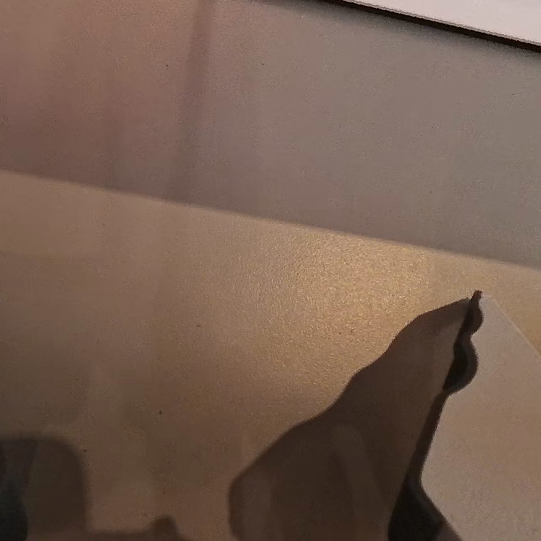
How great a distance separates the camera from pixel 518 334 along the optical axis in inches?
4.40

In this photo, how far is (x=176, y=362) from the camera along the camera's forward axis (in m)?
0.132

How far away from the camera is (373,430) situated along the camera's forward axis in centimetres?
13.7

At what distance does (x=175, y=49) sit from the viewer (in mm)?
157

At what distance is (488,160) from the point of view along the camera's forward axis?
163mm

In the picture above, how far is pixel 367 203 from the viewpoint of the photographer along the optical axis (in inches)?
6.06

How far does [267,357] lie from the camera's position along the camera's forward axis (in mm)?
137
